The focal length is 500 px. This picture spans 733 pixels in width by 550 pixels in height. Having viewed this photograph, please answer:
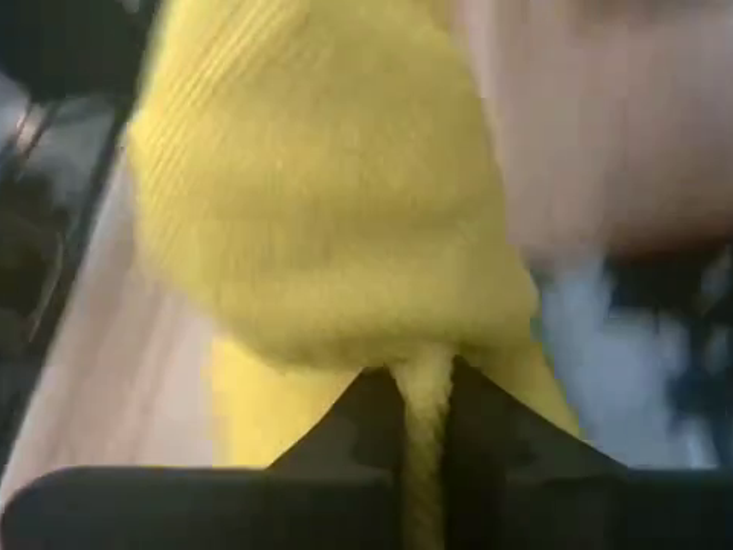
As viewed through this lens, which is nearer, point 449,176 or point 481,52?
point 449,176

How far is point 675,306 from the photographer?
121 millimetres

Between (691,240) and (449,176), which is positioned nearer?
(449,176)

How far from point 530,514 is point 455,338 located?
0.125ft

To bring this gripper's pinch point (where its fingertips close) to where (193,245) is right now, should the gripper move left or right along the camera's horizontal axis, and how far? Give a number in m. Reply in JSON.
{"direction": "left", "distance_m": 0.038}

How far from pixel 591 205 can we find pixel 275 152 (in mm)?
104

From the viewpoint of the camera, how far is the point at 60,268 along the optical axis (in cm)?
22.3

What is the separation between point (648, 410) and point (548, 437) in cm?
6.2

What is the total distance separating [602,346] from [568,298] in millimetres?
16

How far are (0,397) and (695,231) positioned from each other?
0.817 feet

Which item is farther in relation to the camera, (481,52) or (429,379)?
(481,52)

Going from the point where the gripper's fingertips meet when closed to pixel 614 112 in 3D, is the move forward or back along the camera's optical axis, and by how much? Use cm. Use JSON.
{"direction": "forward", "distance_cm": 4.9}

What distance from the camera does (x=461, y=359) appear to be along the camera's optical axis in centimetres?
9.1

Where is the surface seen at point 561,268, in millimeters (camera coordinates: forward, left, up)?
(138, -54, 2)

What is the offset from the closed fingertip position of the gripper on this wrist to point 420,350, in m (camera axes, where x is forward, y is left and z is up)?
(-0.022, 0.000, 0.006)

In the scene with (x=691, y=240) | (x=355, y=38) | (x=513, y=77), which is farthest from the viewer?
(x=513, y=77)

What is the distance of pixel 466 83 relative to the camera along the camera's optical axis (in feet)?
0.282

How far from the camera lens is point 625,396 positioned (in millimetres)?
115

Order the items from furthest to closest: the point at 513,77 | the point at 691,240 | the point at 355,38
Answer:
the point at 513,77
the point at 691,240
the point at 355,38

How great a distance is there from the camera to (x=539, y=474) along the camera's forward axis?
55 mm

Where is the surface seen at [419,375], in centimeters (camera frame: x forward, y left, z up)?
(8.5, -0.9, -1.7)

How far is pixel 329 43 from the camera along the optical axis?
0.257 ft

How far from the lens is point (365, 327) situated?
8.5cm

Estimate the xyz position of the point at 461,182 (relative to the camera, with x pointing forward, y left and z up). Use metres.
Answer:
(0.085, -0.016, 0.016)

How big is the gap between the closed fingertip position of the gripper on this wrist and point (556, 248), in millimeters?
62

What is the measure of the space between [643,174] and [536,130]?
39 mm

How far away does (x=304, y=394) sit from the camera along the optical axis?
9.0 cm
